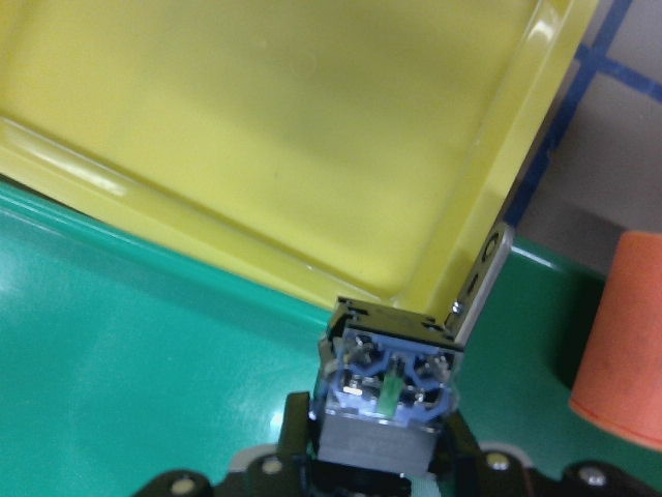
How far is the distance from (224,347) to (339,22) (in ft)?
0.680

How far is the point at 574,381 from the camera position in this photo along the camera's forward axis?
8.94 inches

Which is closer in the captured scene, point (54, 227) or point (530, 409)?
point (530, 409)

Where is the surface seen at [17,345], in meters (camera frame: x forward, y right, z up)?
(0.299, -0.197, -0.060)

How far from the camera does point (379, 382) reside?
0.134m

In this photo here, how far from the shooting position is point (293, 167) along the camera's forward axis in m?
0.291

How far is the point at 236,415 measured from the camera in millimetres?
297

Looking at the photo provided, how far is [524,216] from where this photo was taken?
0.958ft

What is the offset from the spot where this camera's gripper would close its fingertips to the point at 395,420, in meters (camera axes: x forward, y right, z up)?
(-0.027, 0.005, 0.010)

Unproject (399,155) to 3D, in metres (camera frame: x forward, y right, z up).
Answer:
(0.290, 0.040, 0.056)

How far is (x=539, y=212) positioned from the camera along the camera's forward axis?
292 millimetres

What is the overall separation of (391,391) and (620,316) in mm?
135

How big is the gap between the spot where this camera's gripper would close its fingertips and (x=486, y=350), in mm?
92

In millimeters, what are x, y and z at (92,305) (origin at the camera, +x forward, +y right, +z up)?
(296, -148, -35)

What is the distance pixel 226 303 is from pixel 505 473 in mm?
213

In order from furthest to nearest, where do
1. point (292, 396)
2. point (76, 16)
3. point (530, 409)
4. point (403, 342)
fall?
1. point (76, 16)
2. point (530, 409)
3. point (292, 396)
4. point (403, 342)

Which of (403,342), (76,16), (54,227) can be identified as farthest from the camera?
(76,16)

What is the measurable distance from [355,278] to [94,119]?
0.186 metres

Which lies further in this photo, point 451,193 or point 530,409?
point 451,193

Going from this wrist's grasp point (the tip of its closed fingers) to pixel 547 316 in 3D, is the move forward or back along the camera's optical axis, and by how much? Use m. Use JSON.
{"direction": "forward", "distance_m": 0.066}

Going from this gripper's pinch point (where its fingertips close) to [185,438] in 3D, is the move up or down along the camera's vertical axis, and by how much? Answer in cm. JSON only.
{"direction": "down", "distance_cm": 6.0}

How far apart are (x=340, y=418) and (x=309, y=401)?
21mm

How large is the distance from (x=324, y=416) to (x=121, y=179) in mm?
219

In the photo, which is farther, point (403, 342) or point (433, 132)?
point (433, 132)

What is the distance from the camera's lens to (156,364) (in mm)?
297

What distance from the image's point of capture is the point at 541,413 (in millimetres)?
229

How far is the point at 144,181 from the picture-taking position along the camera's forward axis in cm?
29.3
